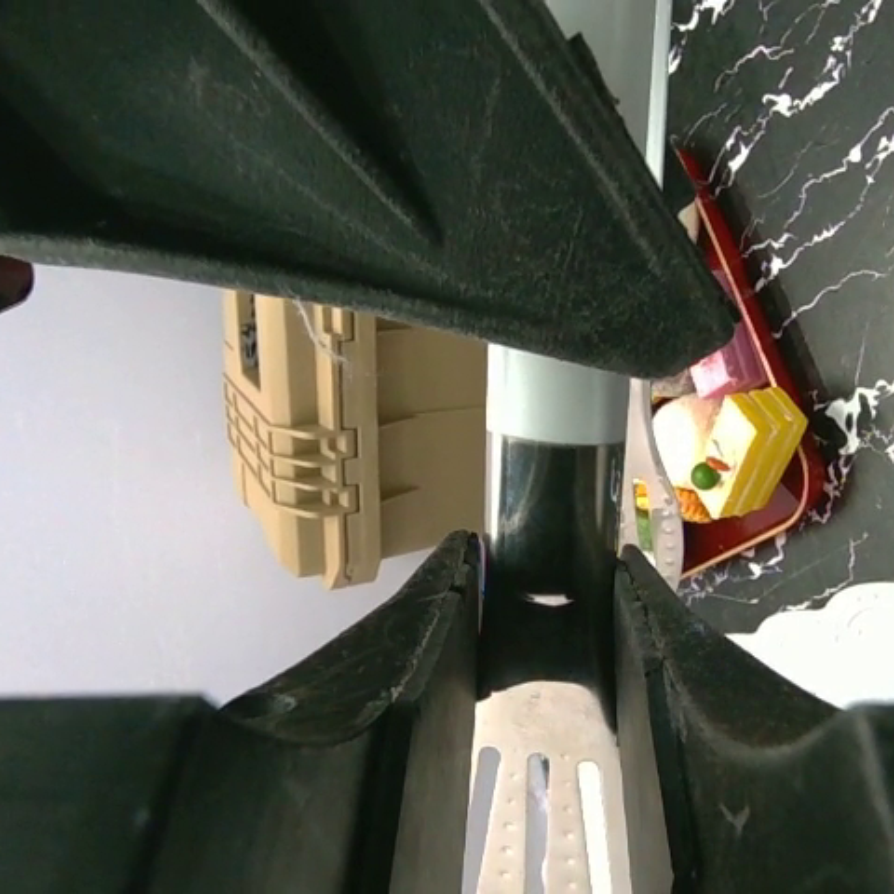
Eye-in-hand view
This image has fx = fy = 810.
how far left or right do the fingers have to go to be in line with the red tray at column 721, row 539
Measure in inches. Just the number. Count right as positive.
3.8
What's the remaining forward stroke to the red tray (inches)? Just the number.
7.2
